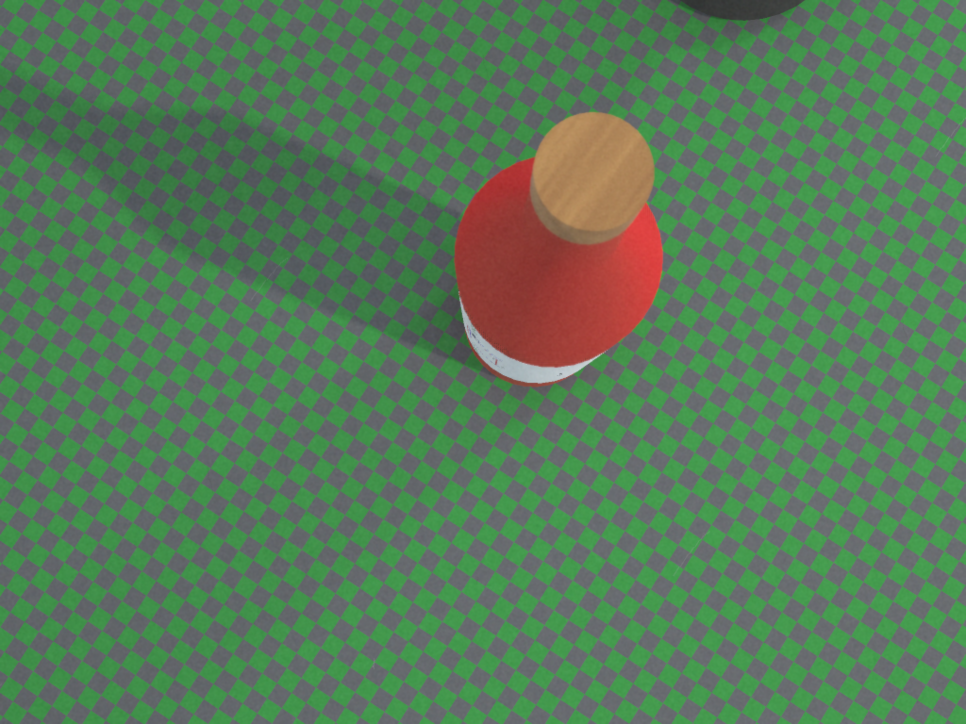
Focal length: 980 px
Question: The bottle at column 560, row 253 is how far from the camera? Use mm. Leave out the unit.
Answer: 278

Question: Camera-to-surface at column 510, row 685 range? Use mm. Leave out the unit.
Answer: 529

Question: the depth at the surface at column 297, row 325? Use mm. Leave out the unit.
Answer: 544

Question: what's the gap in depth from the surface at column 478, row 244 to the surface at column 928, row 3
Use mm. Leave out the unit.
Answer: 220

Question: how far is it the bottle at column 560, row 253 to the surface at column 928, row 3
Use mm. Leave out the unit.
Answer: 401

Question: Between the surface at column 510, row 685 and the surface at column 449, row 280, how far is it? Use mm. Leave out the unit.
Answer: 222

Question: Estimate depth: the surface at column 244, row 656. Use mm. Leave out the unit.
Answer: 530

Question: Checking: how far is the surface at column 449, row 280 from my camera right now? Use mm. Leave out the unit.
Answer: 546

